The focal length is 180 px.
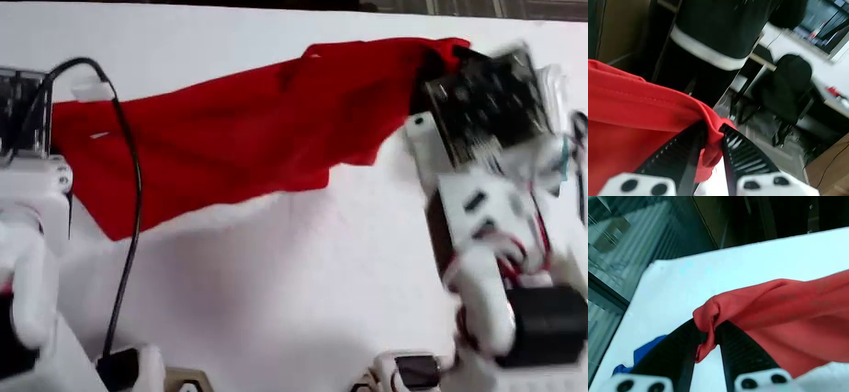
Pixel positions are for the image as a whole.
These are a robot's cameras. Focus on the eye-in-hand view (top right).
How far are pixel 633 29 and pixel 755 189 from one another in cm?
232.4

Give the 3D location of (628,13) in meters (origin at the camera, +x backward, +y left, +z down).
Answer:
(-1.773, 0.909, -0.816)

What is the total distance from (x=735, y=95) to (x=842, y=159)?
1.352 metres

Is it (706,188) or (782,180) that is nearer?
(782,180)

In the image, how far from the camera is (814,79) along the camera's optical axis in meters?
2.137

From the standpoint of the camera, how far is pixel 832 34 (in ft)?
6.879

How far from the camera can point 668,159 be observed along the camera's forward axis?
9.1 cm

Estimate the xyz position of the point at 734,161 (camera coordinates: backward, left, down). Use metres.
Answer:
(-0.091, -0.006, 0.032)

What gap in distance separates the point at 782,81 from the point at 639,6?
171.7cm

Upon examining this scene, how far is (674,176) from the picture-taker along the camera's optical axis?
0.081m

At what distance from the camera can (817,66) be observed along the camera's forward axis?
2.189m

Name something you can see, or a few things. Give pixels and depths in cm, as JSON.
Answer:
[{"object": "dark chair", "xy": [788, 93], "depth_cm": 197.5}]

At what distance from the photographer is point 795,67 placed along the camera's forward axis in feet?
6.803

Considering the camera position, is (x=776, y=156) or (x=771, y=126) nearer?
(x=776, y=156)

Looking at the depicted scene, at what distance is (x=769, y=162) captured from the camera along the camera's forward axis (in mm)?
91

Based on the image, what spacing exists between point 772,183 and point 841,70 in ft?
8.187

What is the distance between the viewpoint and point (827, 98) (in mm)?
1733

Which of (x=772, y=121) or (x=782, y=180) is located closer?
(x=782, y=180)
